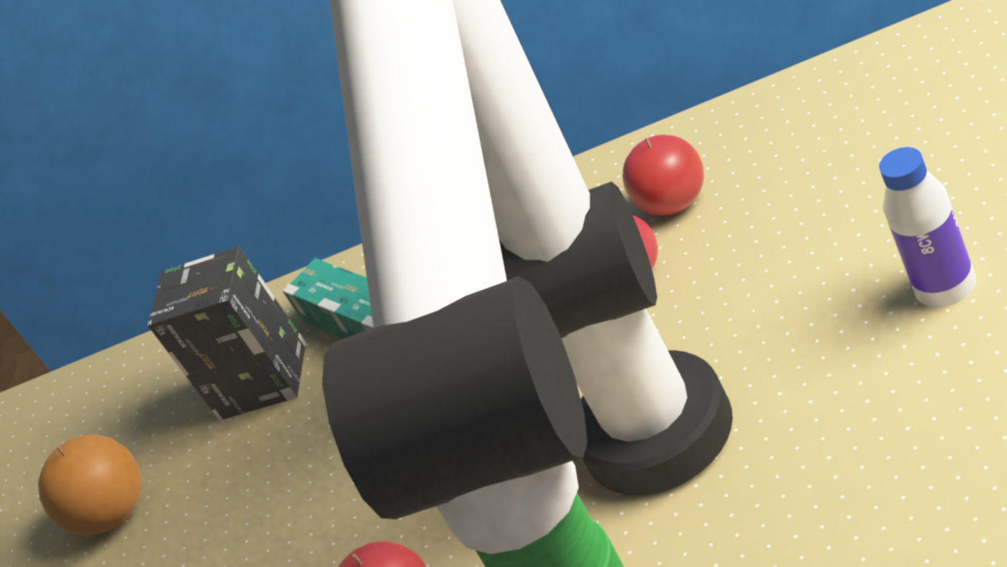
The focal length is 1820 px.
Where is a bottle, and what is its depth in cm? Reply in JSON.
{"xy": [925, 230], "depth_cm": 124.9}
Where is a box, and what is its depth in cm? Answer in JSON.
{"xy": [228, 334], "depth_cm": 147.8}
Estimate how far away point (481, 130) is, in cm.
112.5
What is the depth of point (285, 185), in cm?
187.3
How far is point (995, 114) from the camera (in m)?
1.420
